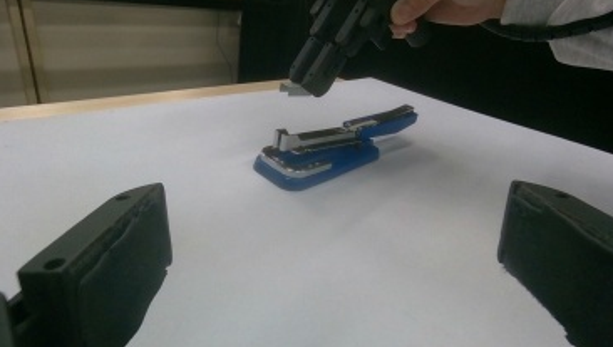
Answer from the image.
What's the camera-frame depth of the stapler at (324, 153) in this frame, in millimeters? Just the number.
334
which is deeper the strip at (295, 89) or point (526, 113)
point (526, 113)
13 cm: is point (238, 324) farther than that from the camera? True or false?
True.
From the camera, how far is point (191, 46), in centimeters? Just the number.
151.3
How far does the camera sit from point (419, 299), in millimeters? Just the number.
217
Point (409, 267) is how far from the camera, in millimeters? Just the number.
241
